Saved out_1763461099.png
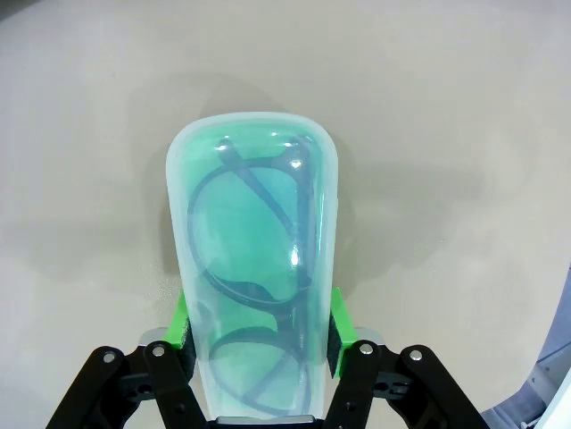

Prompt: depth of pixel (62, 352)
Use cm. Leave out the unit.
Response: 16.2

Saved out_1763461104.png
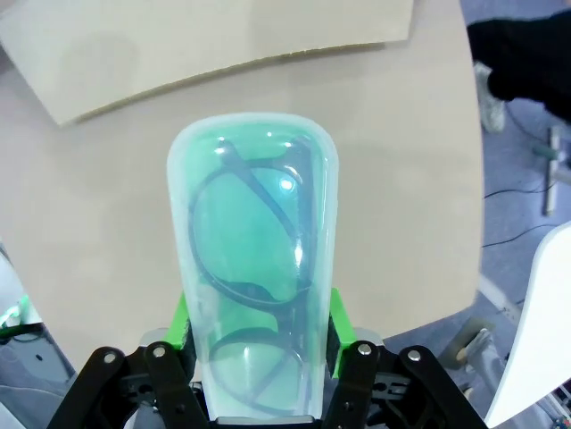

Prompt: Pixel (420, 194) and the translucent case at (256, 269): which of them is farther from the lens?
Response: pixel (420, 194)

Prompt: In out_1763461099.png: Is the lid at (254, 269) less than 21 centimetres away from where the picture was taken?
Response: Yes

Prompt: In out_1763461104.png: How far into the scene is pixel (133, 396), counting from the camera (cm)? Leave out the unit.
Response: 8.8

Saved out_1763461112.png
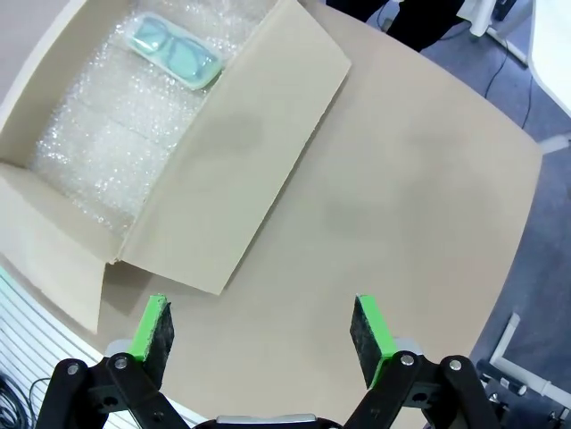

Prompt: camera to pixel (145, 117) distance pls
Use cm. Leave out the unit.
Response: 38.1

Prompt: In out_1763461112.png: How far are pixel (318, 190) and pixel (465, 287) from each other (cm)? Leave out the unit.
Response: 24.5

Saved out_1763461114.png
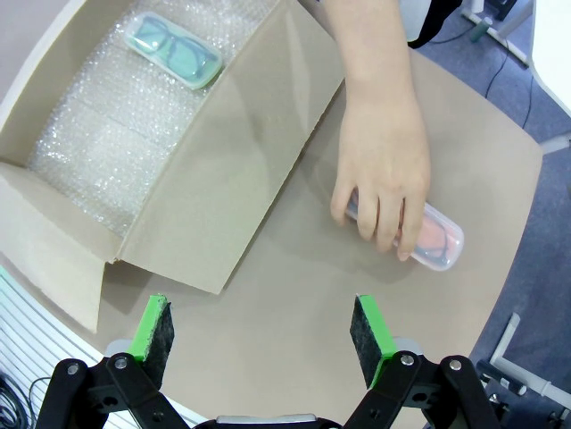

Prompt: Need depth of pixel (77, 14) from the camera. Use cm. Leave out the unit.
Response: 30.2

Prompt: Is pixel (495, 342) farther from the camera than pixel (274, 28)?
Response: Yes

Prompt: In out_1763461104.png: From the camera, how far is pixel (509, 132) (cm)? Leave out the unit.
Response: 121.0

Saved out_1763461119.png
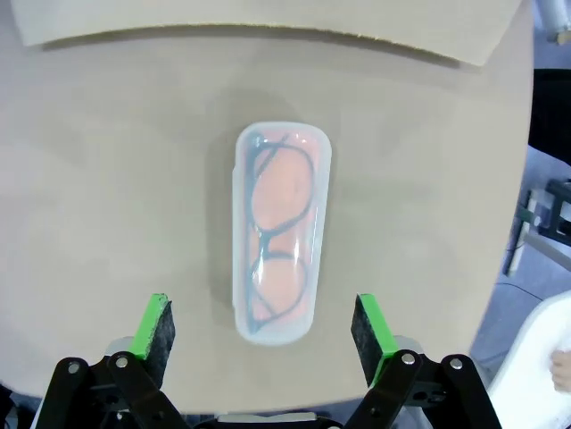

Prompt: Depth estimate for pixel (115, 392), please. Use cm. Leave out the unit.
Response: 8.2

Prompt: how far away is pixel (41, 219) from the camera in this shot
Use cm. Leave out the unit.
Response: 20.4

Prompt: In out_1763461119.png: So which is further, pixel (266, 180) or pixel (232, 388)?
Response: pixel (232, 388)

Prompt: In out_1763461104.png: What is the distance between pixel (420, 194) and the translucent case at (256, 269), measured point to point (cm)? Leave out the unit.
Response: 26.8

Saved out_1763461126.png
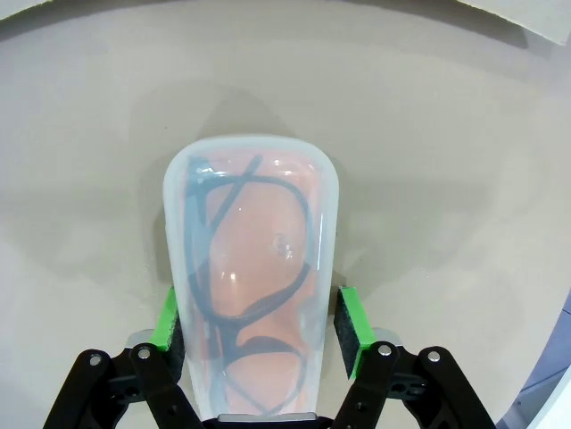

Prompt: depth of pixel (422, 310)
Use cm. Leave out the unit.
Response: 16.5

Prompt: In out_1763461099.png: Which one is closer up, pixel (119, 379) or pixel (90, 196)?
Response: pixel (119, 379)

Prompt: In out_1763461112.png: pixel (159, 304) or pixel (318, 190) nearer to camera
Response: pixel (159, 304)

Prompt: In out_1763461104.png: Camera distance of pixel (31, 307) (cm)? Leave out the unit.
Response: 49.0

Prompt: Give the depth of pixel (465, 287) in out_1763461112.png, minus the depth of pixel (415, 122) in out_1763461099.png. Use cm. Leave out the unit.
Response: 25.6

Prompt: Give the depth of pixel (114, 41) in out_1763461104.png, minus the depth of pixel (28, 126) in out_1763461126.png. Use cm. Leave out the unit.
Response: 8.8

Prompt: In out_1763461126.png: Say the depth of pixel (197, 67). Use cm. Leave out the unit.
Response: 11.4

